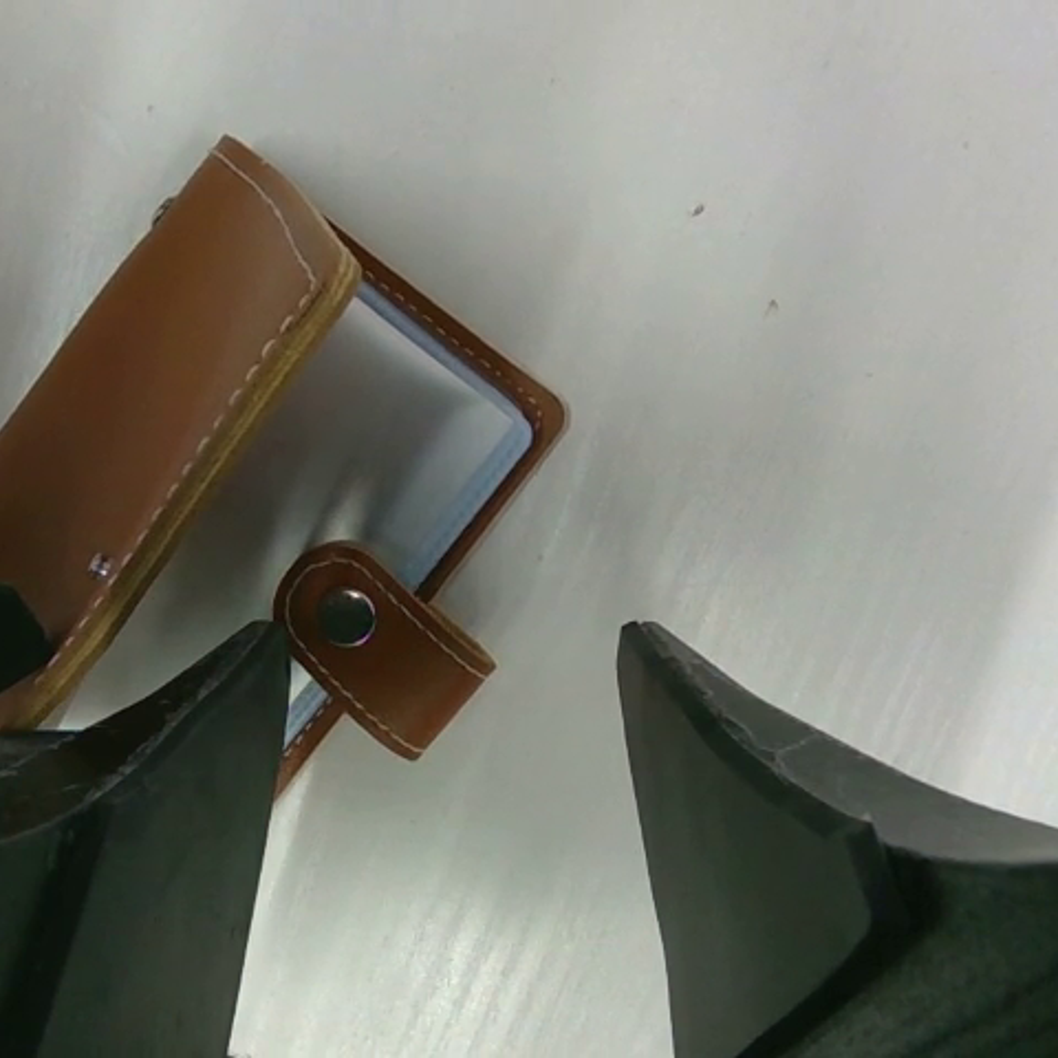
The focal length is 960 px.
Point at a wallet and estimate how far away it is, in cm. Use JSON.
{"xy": [389, 424], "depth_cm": 16.3}
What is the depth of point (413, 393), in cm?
16.2
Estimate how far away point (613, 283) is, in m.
0.162
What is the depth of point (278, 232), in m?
0.130
